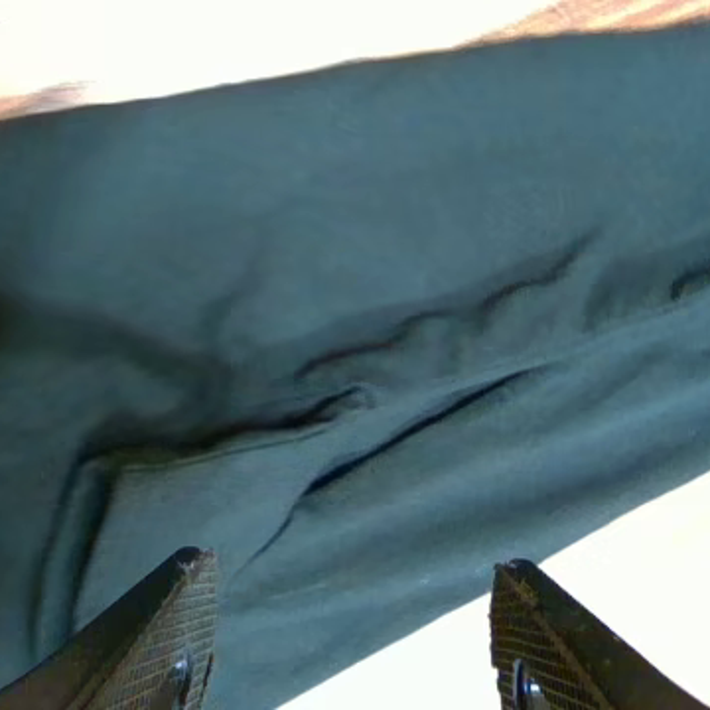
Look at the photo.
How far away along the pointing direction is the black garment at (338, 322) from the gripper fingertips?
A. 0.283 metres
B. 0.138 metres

B

